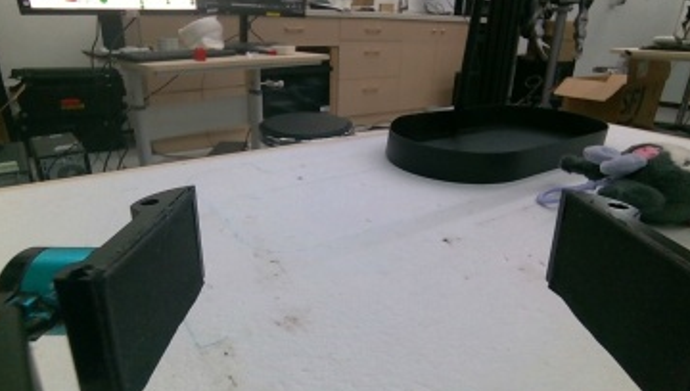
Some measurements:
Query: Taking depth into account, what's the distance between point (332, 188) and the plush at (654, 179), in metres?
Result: 0.24 metres
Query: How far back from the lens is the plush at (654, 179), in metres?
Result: 0.30 metres
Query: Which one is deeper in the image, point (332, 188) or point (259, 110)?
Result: point (259, 110)
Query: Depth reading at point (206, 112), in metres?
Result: 1.89 metres
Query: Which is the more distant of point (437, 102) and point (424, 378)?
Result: point (437, 102)
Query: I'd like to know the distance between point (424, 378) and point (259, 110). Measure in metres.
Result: 1.99 metres
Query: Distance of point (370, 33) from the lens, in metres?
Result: 2.87 metres
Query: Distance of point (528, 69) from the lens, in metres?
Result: 3.56 metres
